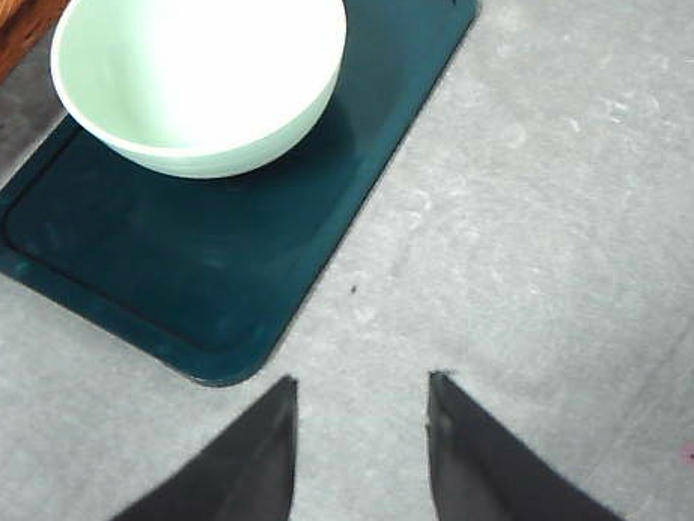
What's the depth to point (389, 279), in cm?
32.1 cm
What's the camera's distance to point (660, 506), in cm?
27.4 cm
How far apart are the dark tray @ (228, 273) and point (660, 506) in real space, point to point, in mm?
209 mm
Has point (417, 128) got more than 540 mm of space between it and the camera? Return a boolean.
false
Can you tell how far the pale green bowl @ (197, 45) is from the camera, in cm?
35.5 cm
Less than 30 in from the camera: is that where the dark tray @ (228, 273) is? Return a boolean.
true
